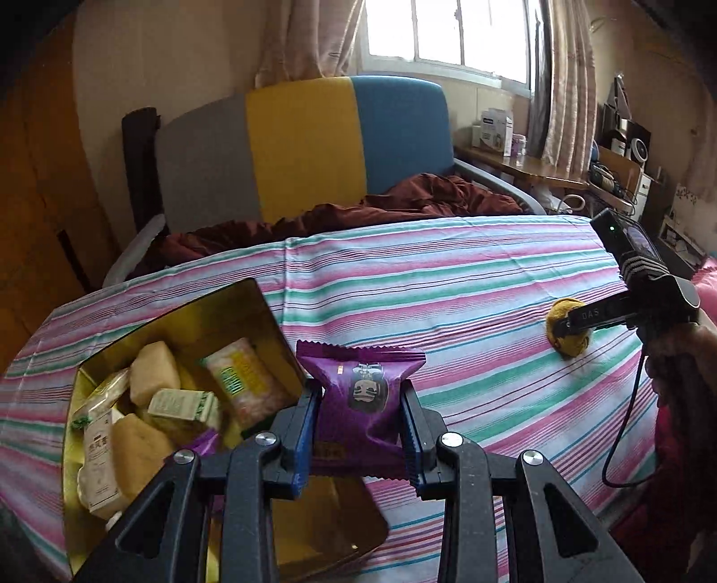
The image puts the surface at <334, 416> at a depth of 0.097 m.
Of the brown blanket near <403, 197> and the purple snack packet near <365, 399>, nearest the camera position is the purple snack packet.
The z-distance from the camera to the sofa near <305, 148> is 0.797 m.
From the lens, the cluttered desk near <538, 171> is about 0.865 m away.
The range from the camera to the surface at <307, 319> is 0.312 m.
Comparing the surface at <546, 393> with the surface at <318, 371>, the object at greater depth is the surface at <546, 393>.
The range from the camera to the surface at <390, 360> is 0.117 m.
Measured in 3D, the distance from the brown blanket near <403, 197> to the purple snack packet near <365, 399> is 0.601 m.
